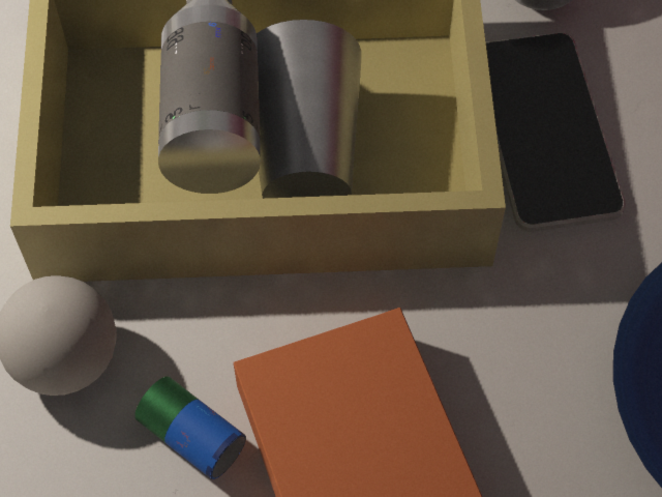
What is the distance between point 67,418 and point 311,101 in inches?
9.84

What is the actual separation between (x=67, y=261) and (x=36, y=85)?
0.115 metres

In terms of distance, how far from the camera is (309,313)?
861 millimetres

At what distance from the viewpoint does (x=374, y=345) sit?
80.7cm

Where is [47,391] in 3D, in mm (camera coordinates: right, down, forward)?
(-170, 86, 798)

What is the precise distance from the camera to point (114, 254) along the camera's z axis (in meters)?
0.842

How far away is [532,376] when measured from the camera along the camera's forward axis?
840 mm

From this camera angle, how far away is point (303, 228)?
824mm

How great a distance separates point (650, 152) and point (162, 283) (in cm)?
34.3

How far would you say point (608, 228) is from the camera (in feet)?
2.924

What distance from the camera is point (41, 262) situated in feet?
2.782

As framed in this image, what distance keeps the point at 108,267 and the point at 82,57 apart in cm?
18.3

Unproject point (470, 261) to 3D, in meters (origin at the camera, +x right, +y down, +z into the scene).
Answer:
(0.090, 0.008, 0.870)

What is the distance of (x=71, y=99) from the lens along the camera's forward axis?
0.939m

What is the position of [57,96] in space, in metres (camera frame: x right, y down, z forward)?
(-0.187, -0.103, 0.910)

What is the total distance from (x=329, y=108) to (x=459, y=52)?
11.3 cm

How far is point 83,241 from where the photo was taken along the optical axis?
2.713ft
